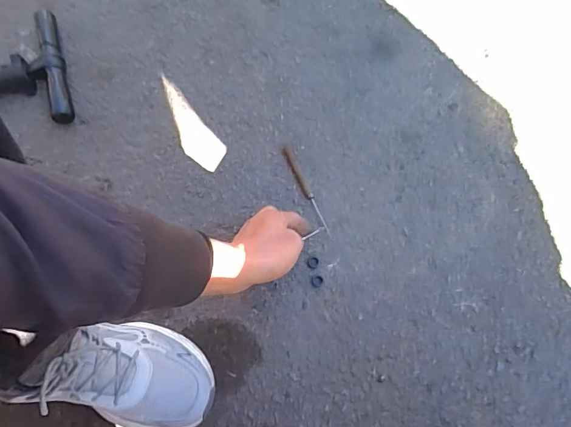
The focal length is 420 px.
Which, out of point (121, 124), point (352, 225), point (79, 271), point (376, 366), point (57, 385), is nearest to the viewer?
point (79, 271)

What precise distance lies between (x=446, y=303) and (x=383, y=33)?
436 mm

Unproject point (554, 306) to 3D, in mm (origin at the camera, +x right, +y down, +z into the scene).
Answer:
(344, 119, 537)

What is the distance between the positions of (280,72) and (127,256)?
1.528 ft

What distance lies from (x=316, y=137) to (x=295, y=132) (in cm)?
3.3

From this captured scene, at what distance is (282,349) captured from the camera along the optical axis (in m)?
0.54

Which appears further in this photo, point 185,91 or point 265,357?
point 185,91

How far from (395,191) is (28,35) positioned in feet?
2.16

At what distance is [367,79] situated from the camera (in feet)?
2.16

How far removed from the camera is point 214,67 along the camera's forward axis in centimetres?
67.5

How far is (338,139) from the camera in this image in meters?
0.63

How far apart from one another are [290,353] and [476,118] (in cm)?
43.8

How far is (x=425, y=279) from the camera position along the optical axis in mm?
556

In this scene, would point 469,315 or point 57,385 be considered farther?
point 469,315

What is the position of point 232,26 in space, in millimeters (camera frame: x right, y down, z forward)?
(-88, -312, 698)

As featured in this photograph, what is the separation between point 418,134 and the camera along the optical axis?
0.63 meters

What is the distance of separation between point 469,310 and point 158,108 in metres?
0.54

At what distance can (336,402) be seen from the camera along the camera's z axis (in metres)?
0.52

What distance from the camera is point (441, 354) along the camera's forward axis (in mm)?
526

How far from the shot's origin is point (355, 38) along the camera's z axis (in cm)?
68.3

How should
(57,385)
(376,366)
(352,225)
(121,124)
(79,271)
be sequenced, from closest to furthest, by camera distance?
1. (79,271)
2. (57,385)
3. (376,366)
4. (352,225)
5. (121,124)

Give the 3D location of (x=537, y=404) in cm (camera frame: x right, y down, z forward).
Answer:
(30.4, 23.0, 50.5)
